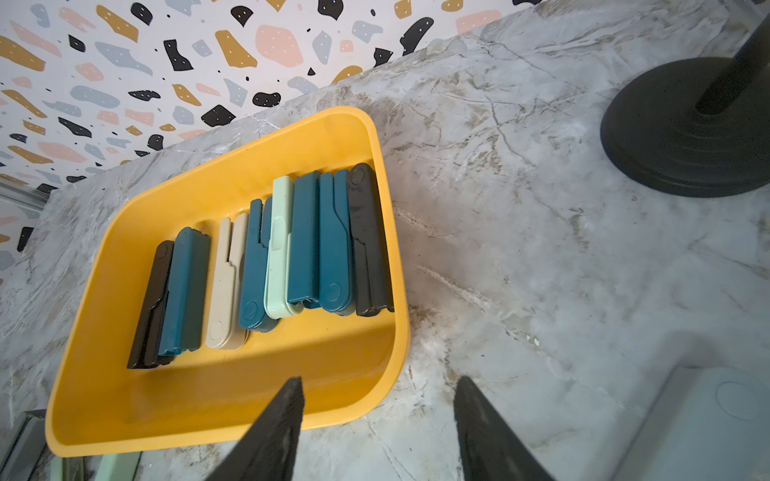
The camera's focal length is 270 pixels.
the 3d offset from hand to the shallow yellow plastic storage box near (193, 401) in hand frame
left by 0.195 meters, down by 0.179 meters, forward by 0.116 meters
